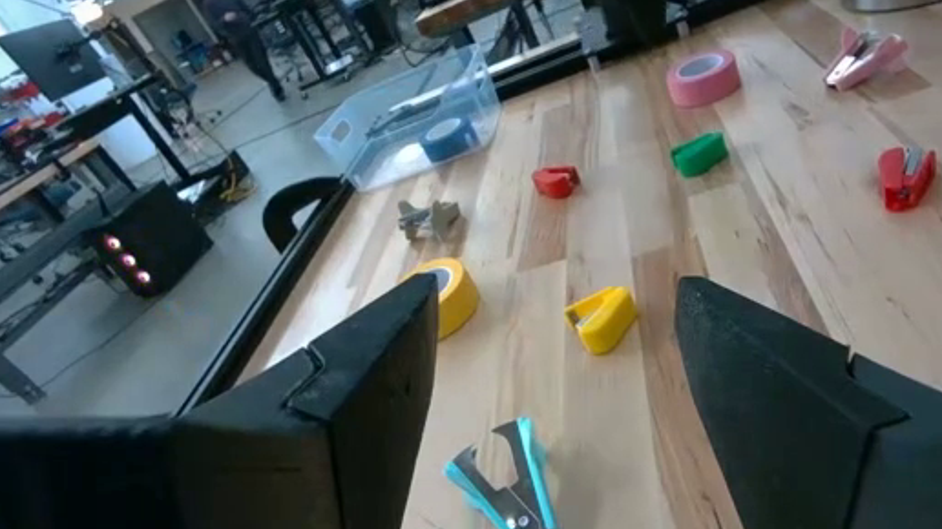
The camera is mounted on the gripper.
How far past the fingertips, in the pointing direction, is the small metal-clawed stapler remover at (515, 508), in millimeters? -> Counting only the direction the gripper points, the small metal-clawed stapler remover at (515, 508) is ahead of the jaw tips by 97 mm.
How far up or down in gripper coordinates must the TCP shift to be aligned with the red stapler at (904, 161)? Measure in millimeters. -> The TCP, moving up or down in the end effector's frame to center on the red stapler at (904, 161), needs to go 29 mm down.
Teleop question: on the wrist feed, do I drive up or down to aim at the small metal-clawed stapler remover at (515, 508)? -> In image space, the end effector points at the small metal-clawed stapler remover at (515, 508) after moving down.
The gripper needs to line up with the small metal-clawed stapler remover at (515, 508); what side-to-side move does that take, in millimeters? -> The left/right displacement of the small metal-clawed stapler remover at (515, 508) relative to the tool tip is 8 mm to the left.
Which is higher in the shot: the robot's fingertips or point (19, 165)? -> In the shot, point (19, 165) appears higher than the robot's fingertips.
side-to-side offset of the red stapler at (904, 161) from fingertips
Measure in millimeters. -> Taken left-right from the claw, the red stapler at (904, 161) is located 208 mm to the right.
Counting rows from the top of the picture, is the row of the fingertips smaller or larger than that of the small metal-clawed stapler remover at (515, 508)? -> The row number is smaller for the fingertips.
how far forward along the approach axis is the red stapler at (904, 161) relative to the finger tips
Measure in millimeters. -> The forward distance from the fingertips along the approach axis to the red stapler at (904, 161) is 219 mm.
